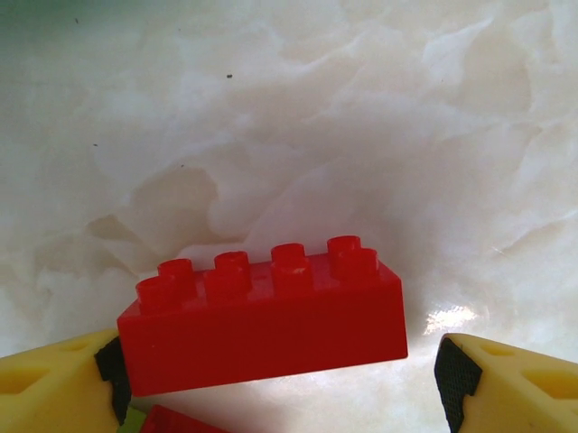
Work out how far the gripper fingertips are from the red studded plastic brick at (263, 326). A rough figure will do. About 0.02 m
